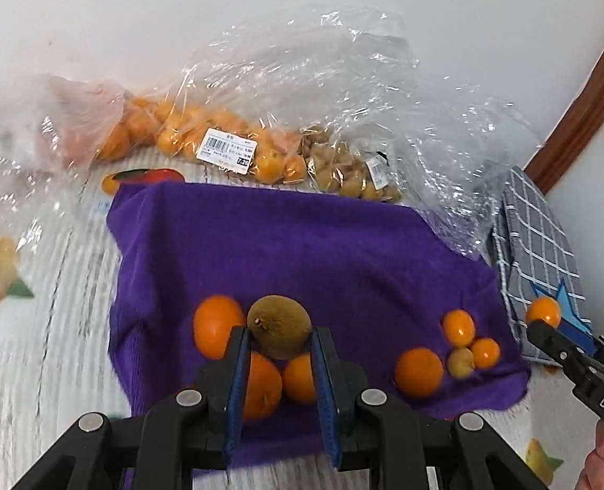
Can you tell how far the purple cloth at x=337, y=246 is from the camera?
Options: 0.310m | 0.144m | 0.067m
0.310m
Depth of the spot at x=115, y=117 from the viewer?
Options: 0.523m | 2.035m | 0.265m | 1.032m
0.265m
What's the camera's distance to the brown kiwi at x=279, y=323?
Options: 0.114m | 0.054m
0.114m
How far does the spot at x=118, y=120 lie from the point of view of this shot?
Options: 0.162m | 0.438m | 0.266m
0.266m
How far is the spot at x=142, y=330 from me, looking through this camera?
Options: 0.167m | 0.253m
0.167m
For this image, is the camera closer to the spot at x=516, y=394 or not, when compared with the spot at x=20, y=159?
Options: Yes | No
No
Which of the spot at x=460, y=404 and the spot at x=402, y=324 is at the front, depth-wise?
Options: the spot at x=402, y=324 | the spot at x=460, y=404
the spot at x=460, y=404
